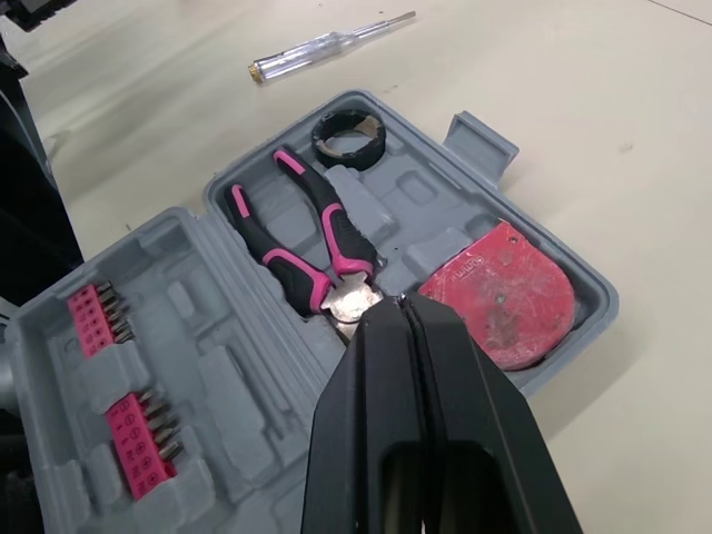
- the black tape roll @ (342, 121) - width (cm): 4.3
- estimated 3D distance, the black tape roll @ (342, 121) to the pliers @ (313, 294) (cm): 12.0
- farther of the pliers @ (313, 294) and the black tape roll @ (342, 121): black tape roll
